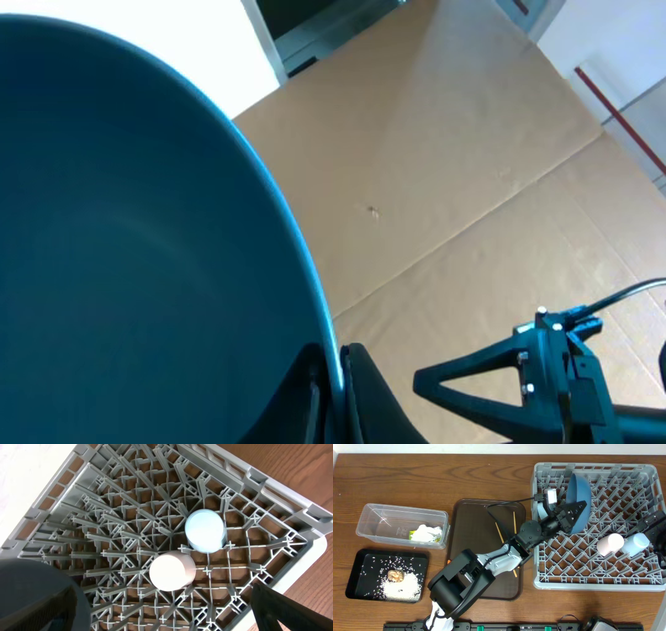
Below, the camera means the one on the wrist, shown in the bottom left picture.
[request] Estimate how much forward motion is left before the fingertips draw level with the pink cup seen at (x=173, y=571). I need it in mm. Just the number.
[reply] 145
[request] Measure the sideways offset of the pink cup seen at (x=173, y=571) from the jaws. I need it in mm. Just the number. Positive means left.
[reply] -12
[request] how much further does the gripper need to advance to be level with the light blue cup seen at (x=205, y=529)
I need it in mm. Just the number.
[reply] 163
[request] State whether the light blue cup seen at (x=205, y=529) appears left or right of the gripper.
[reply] right
